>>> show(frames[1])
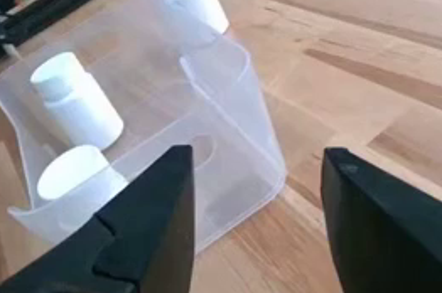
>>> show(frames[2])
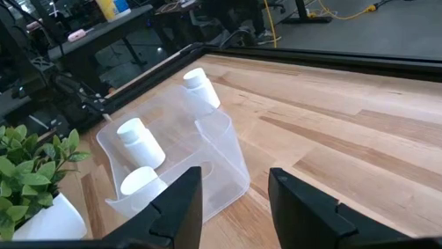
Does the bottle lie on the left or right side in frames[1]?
left
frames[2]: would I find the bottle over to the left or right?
left
